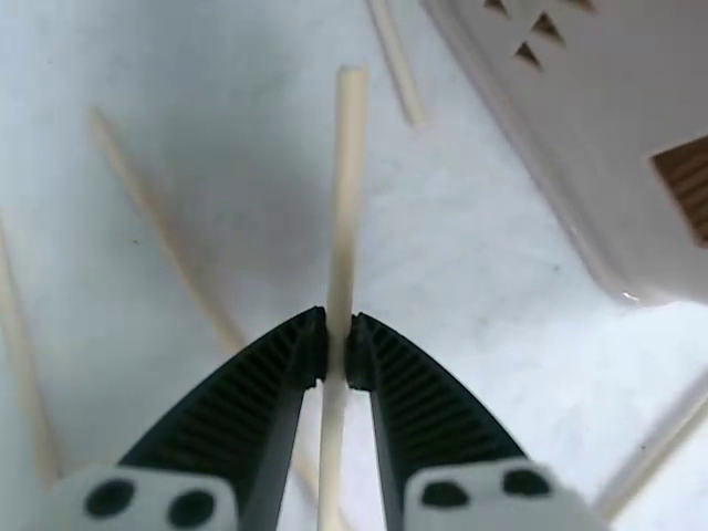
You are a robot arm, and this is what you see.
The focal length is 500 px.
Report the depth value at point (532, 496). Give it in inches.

2.9 inches

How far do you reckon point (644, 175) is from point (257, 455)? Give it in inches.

3.9 inches

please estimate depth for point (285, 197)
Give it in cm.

16.9 centimeters

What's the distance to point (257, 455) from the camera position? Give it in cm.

8.6 centimeters

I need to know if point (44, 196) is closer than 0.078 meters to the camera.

No

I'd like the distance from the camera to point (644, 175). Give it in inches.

4.3 inches

